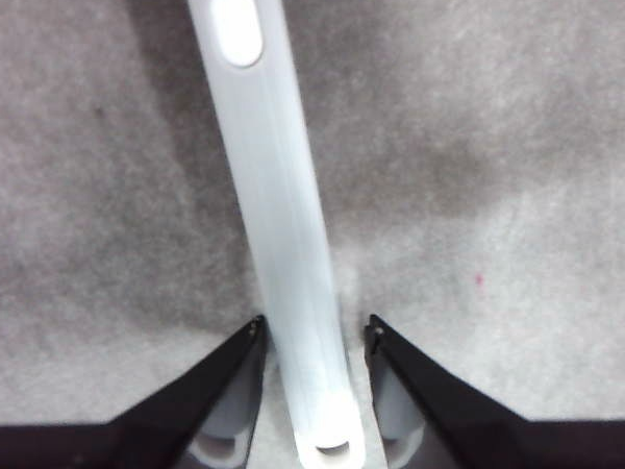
The z-distance from the camera to the surface at (551,378) is 143 millimetres.
Seen from the camera, the surface at (341,171) lies at a depth of 125 millimetres.
In this image, the depth of the surface at (363,459) is roughly 137 millimetres.
The depth at the surface at (519,171) is 128 millimetres.
From where the picture was taken, the surface at (320,411) is about 128 millimetres away.
The camera sees the surface at (326,279) at a depth of 121 millimetres.
The distance from the camera to the surface at (405,307) is 134 millimetres.
In the real scene, the surface at (320,411) and the surface at (405,307) are separated by 37 millimetres, point to point.
